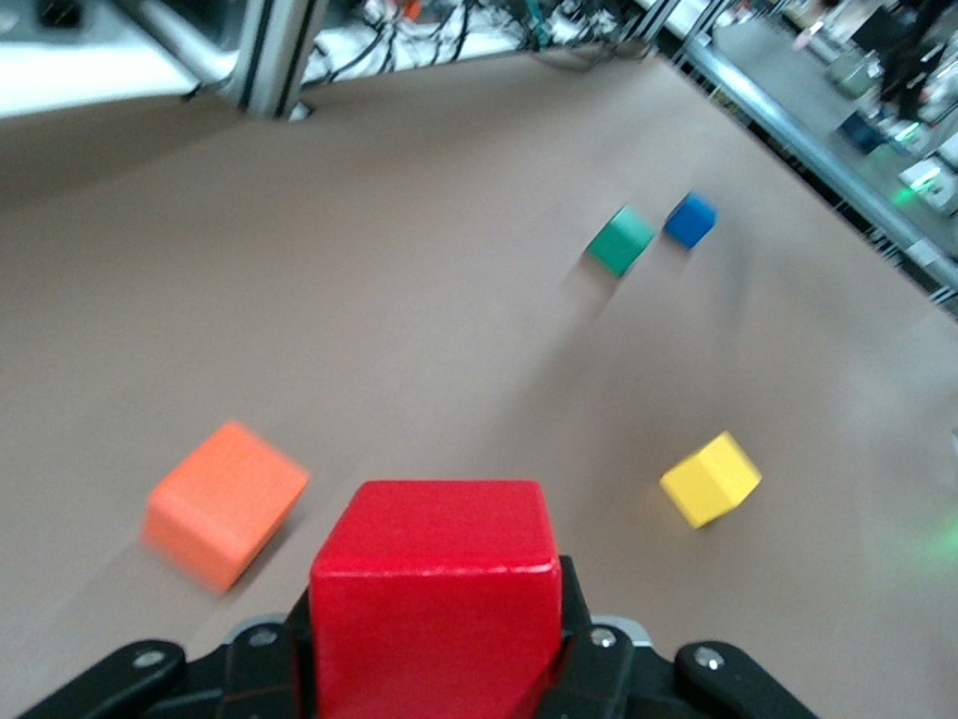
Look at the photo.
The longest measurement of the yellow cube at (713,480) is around 7.0 centimetres.
